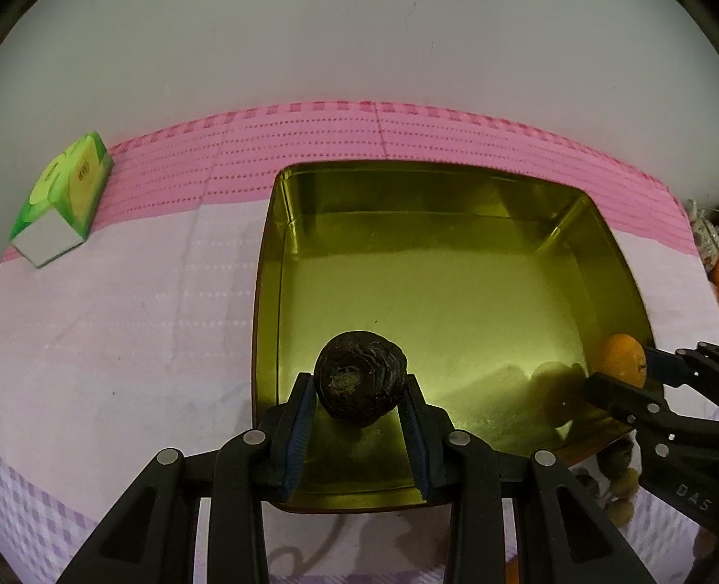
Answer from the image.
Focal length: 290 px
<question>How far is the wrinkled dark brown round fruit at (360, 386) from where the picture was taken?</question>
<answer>10.6 cm</answer>
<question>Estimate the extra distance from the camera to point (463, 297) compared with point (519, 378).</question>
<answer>2.5 cm</answer>
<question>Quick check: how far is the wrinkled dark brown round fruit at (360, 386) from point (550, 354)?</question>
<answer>14.0 cm</answer>
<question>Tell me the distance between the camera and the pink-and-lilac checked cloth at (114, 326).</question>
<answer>15.7 cm</answer>
